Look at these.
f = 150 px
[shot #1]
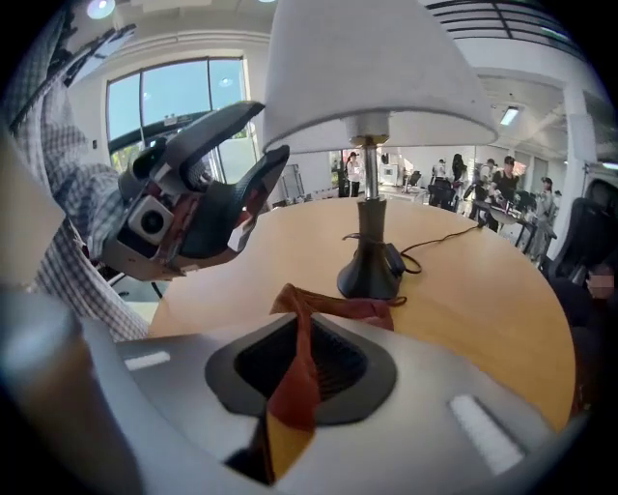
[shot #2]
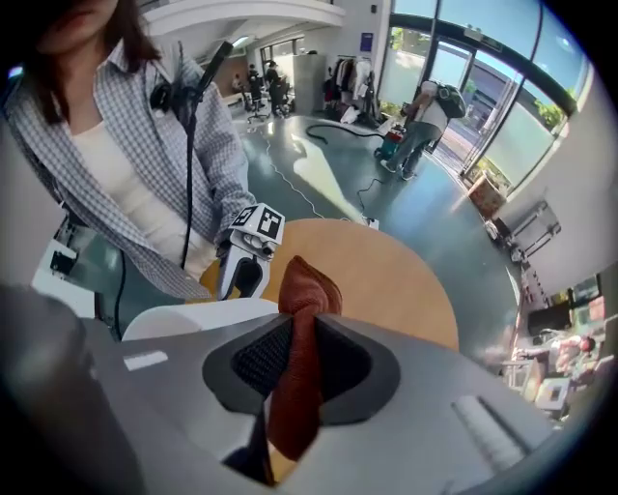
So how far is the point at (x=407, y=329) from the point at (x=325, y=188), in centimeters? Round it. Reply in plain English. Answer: distance from the point at (x=407, y=329) to the point at (x=325, y=188) is roughly 157 centimetres
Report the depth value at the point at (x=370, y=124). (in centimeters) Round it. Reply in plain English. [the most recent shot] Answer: Relative to the camera, the point at (x=370, y=124) sits at a depth of 258 centimetres.
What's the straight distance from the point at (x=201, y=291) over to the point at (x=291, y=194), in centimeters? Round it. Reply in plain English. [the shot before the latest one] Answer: The distance separating the point at (x=201, y=291) and the point at (x=291, y=194) is roughly 376 centimetres.
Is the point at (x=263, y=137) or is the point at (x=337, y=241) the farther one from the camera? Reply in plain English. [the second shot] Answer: When the point at (x=263, y=137) and the point at (x=337, y=241) are compared by camera distance, the farther is the point at (x=263, y=137).
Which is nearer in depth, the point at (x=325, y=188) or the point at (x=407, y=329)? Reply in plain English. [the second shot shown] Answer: Between the point at (x=407, y=329) and the point at (x=325, y=188), the nearer to the camera turns out to be the point at (x=407, y=329).
